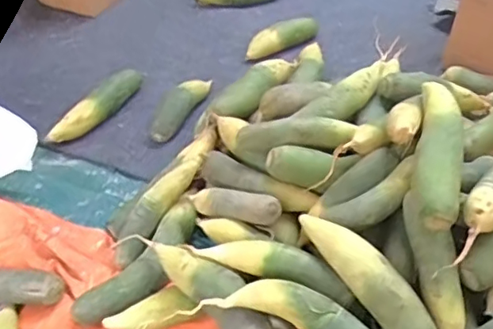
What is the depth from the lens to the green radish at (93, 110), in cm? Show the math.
Opposite edges: (52, 143), (139, 72)
Real span across the view ~ 22.0 cm
Span in pixels = sqrt((139 - 52)**2 + (143 - 72)**2) = 112 px
Focal length ~ 560 px
Distance = focal length * real span / span in pixels = 560 * 22.0 / 112 = 110.0 cm
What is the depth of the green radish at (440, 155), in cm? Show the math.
Opposite edges: (443, 85), (433, 230)
Real span across the view ~ 19.9 cm
Span in pixels = sqrt((443 - 433)**2 + (230 - 85)**2) = 145 px
Distance = focal length * real span / span in pixels = 560 * 19.9 / 145 = 76.9 cm
